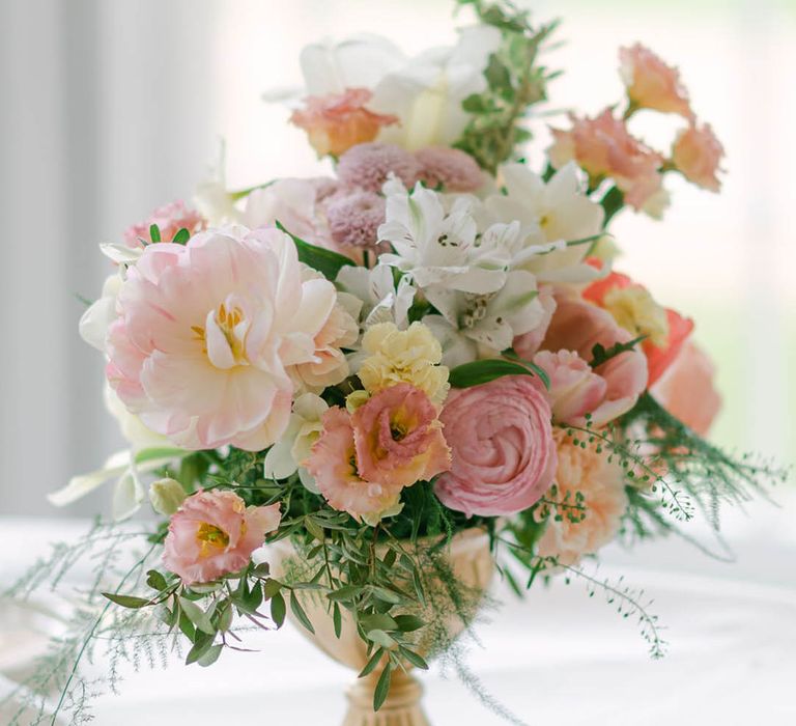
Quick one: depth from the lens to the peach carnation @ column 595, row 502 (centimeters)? approximately 79.3 cm
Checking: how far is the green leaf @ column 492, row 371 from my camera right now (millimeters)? approximately 757 mm
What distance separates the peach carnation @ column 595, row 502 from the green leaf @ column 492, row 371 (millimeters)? approximately 88 mm
